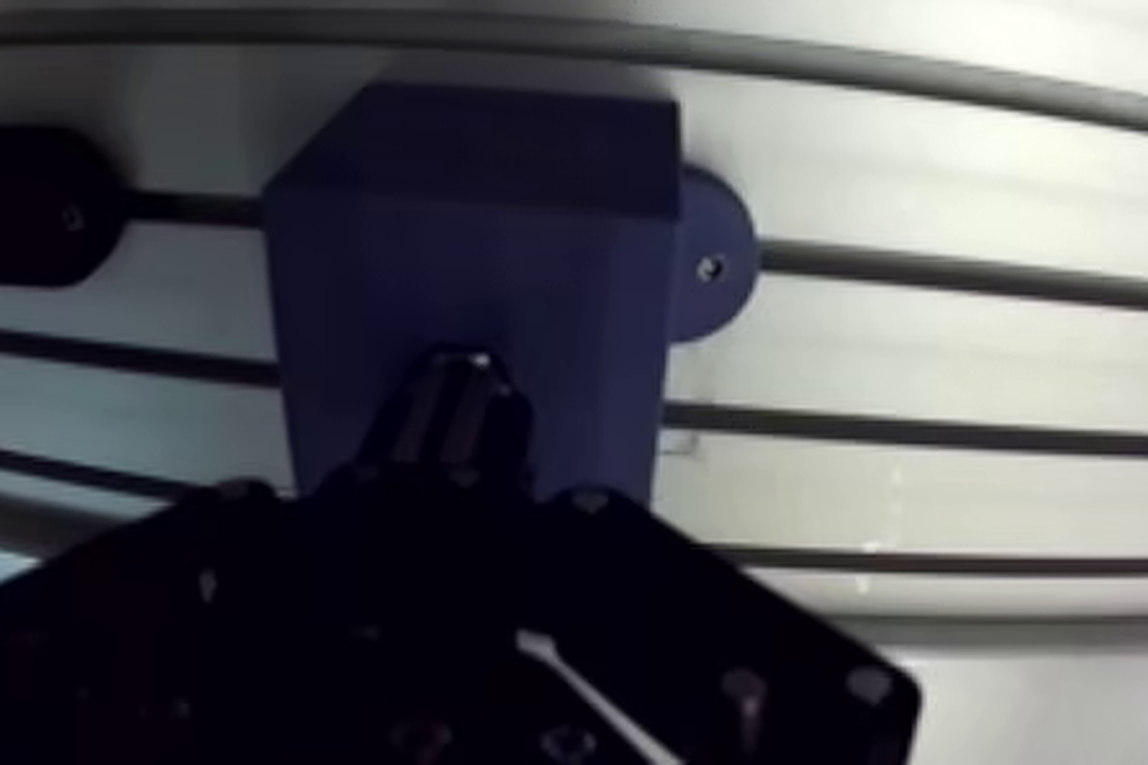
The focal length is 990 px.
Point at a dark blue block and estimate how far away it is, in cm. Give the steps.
Pixel: (473, 209)
Opposite edges: (274, 285), (669, 294)
Size in the image = sqrt((669 - 274)^2 + (294 - 285)^2) = 395 px
Actual size: about 7.2 cm
Distance = focal length * actual size / size in the image = 990 * 7.2 / 395 = 18.0 cm
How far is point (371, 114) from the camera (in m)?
0.204
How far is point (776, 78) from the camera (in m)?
0.223
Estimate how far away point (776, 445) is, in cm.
27.2
